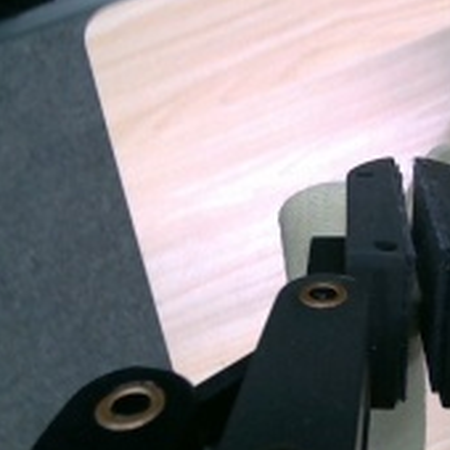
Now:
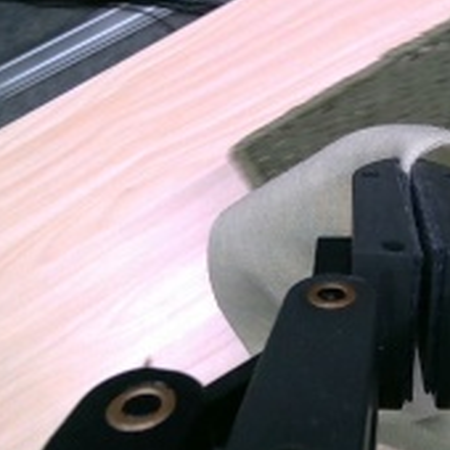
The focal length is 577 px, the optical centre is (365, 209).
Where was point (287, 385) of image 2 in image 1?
on the gripper
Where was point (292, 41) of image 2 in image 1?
out of view
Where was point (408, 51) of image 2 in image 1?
out of view
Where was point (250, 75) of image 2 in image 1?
out of view
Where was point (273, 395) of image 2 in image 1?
on the gripper
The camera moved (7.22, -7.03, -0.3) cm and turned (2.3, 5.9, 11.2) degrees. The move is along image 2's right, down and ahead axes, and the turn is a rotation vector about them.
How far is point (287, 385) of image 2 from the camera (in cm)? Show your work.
Match in image 1: it moves with the camera, so can't triangulate
Estimated depth ~ 6.0 cm
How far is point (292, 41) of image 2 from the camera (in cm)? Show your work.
Match in image 1: out of view, so can't triangulate
Estimated depth ~ 45.1 cm
